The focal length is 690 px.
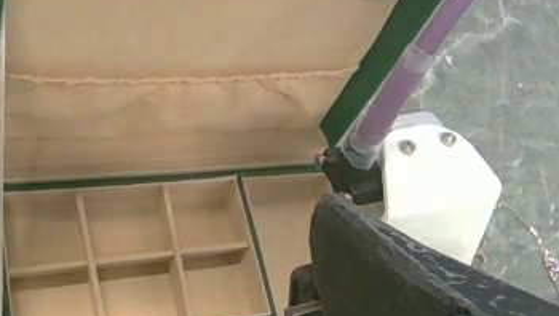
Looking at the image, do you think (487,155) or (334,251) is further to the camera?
(487,155)

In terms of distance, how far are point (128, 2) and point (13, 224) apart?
5.37 inches

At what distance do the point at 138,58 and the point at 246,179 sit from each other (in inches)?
4.51

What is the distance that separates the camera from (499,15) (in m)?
0.71

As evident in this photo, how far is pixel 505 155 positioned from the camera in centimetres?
63.2

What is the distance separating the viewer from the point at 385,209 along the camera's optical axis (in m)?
0.26

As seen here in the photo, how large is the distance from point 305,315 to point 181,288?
0.415 feet

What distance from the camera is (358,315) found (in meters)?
0.12

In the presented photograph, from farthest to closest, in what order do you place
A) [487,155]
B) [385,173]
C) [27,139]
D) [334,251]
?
[487,155] > [27,139] > [385,173] > [334,251]

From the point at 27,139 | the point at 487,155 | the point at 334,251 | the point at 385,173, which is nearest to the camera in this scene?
the point at 334,251

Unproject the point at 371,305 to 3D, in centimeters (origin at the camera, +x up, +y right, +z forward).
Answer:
(-2.4, 1.4, 11.8)

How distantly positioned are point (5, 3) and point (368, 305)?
0.23 metres

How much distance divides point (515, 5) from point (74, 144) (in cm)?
51.4

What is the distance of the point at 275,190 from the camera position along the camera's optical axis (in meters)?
0.44

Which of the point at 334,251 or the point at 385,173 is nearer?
the point at 334,251

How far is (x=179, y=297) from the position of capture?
14.98 inches

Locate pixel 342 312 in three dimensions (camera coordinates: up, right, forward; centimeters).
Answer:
(-2.8, 1.1, 13.1)

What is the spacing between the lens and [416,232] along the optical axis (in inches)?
10.31

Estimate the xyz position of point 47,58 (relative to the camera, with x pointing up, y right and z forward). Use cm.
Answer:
(4.8, -11.2, 31.9)

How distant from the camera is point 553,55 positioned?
2.371ft

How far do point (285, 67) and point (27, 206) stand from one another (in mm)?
164

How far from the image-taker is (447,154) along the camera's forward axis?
273 millimetres

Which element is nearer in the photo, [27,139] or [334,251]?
[334,251]
